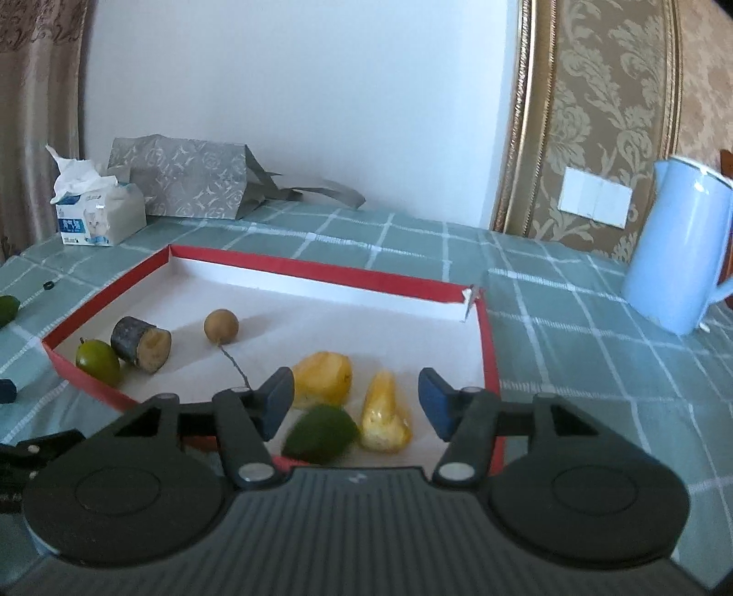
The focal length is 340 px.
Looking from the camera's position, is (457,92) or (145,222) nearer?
(145,222)

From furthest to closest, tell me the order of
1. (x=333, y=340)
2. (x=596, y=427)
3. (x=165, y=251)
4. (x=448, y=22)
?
(x=448, y=22), (x=165, y=251), (x=333, y=340), (x=596, y=427)

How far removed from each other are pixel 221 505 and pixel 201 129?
0.92 metres

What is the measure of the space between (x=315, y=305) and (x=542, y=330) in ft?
0.76

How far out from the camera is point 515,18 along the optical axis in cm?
44.7

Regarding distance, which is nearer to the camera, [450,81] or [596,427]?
[596,427]

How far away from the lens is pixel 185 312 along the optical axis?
0.28 meters

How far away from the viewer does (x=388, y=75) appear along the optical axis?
0.63 metres

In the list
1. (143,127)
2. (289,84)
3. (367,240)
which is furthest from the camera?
(143,127)

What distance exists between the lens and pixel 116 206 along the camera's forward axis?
15.51 inches

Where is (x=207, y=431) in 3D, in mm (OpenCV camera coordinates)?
(-41, 39, 82)

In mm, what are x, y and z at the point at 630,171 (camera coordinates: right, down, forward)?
(575, -250, 513)

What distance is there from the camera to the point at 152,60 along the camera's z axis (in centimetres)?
67.4

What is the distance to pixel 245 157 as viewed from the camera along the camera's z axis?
461 mm

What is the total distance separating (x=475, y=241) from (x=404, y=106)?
0.35 meters

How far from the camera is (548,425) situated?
6.7 centimetres

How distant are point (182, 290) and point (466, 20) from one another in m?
0.74

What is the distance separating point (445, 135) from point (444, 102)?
0.248ft

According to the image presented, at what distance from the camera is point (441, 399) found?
98 millimetres

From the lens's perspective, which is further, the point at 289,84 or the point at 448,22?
the point at 289,84

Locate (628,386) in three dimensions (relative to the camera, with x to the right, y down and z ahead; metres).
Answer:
(0.258, 0.091, 0.238)

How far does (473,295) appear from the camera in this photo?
29.2 cm

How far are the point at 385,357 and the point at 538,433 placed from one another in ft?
0.65
